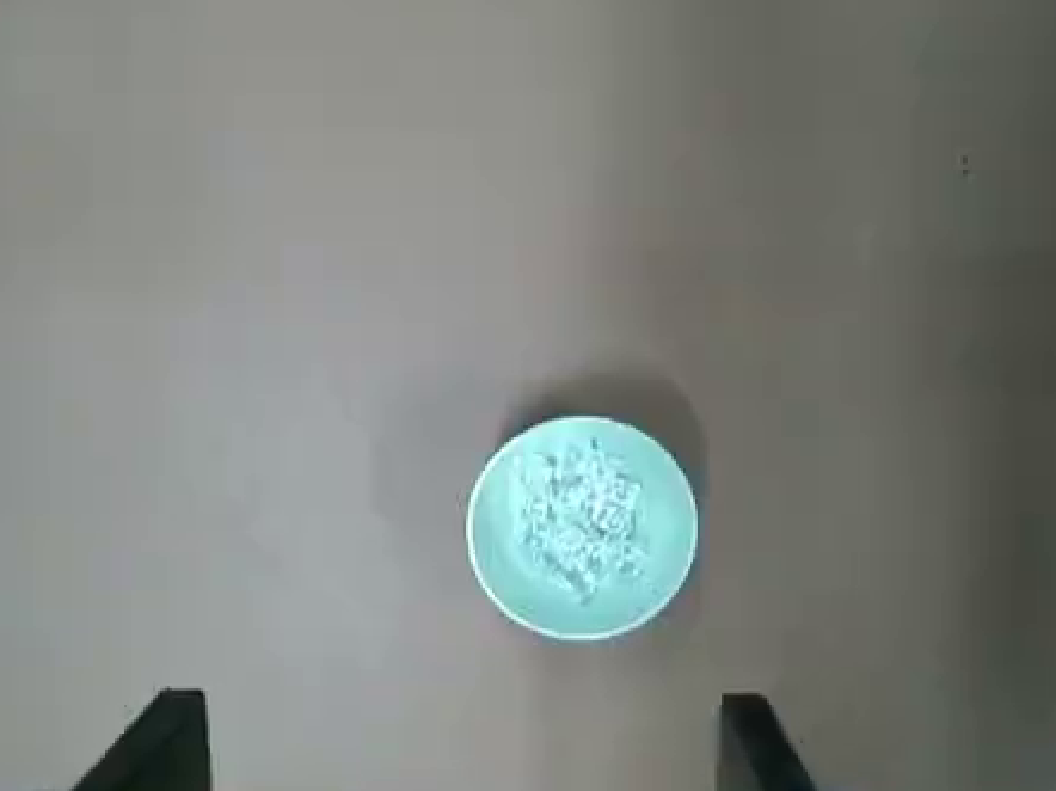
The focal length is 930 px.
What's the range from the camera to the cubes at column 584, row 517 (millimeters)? 576 millimeters
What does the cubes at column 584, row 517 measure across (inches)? 3.0 inches
